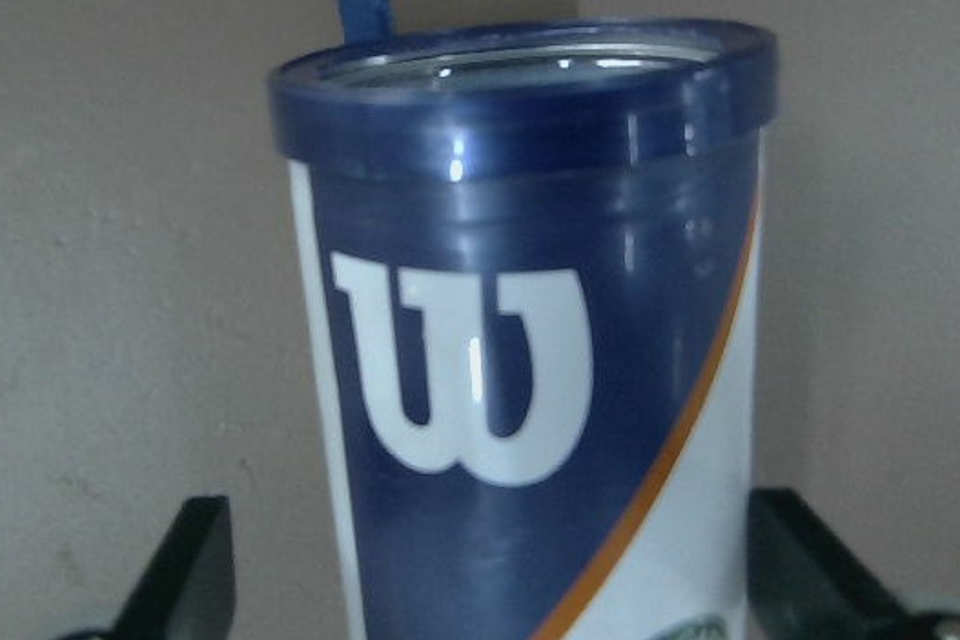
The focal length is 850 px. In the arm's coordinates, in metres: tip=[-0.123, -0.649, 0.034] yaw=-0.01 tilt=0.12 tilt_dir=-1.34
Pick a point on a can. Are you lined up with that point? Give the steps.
Can: pixel (529, 203)
Where the gripper would land: (469, 424)
Error right in the image ~ 0.002 m
Error up in the image ~ 0.069 m
Image right, in the arm's axes = (cos(yaw), sin(yaw)) = (cos(-0.01), sin(-0.01)) = (1.000, -0.010)
Image up, in the arm's axes = (-sin(yaw), cos(yaw)) = (0.010, 1.000)
Move = error right * image right + error up * image up = 0.002 * (1.000, -0.010) + 0.069 * (0.010, 1.000) = (0.003, 0.069) m
New position = tip + move = (-0.123, -0.649) + (0.003, 0.069) = (-0.120, -0.580) m
Length of the move = sqrt(0.003**2 + 0.069**2) = 0.069 m
Lined up (within 0.02 m)? 0.069 >= 0.02, so no
